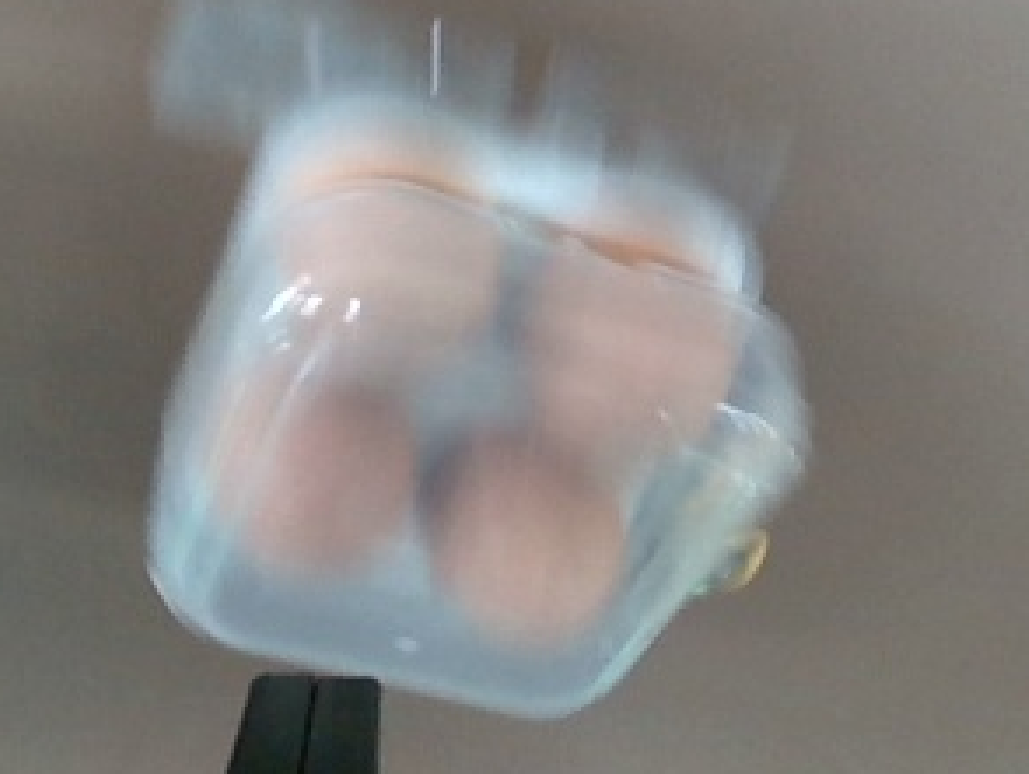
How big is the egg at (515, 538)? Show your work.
Physical span: about 4.0 cm
Edge pixels: (443, 497), (613, 595)
Span in pixels = sqrt((613 - 443)^2 + (595 - 497)^2) = 196 px
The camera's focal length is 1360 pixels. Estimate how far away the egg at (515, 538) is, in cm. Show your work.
Distance = focal length * physical span / span in pixels = 1360 * 4.0 / 196 = 27.8 cm
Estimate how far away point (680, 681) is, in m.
0.351
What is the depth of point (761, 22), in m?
0.274
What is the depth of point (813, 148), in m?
0.288
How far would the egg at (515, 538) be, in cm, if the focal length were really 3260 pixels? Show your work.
Distance = focal length * physical span / span in pixels = 3260 * 4.0 / 196 = 66.5 cm
